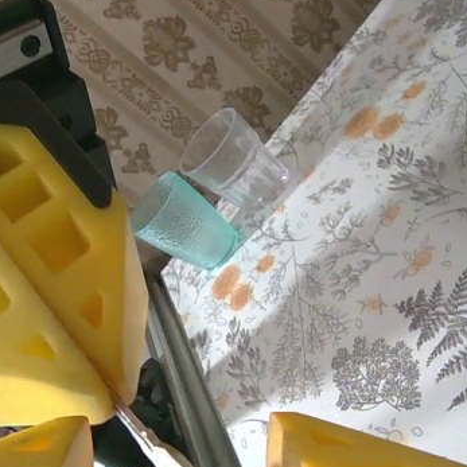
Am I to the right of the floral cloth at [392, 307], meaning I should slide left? no
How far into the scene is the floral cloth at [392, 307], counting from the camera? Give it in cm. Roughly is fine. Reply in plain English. Close to 35 cm.
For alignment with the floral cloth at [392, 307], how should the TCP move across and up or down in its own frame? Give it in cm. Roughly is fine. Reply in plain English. It's 15 cm to the right and 12 cm down in the gripper's frame.
